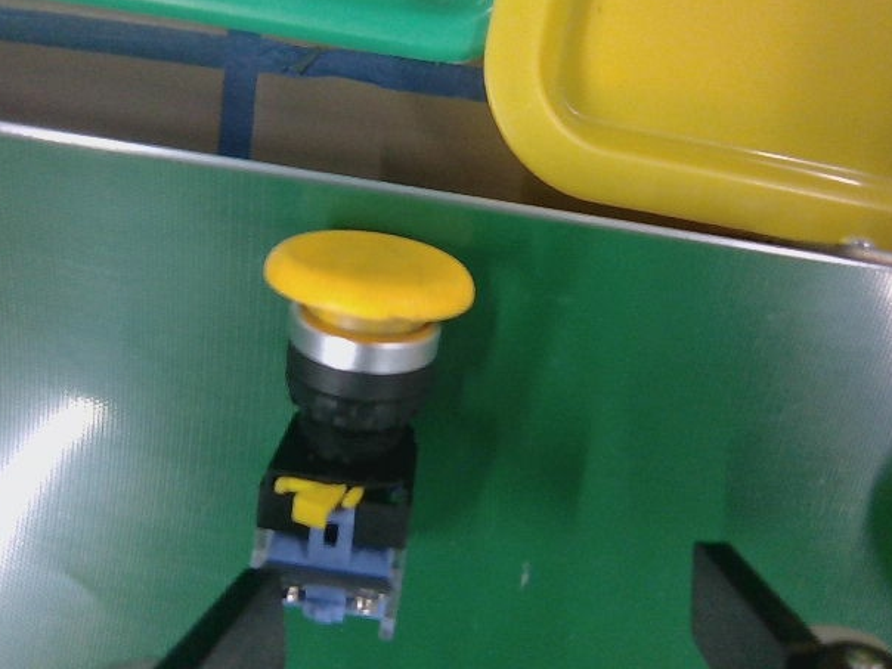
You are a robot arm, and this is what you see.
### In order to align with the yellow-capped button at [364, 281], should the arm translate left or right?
Left, judging by the image.

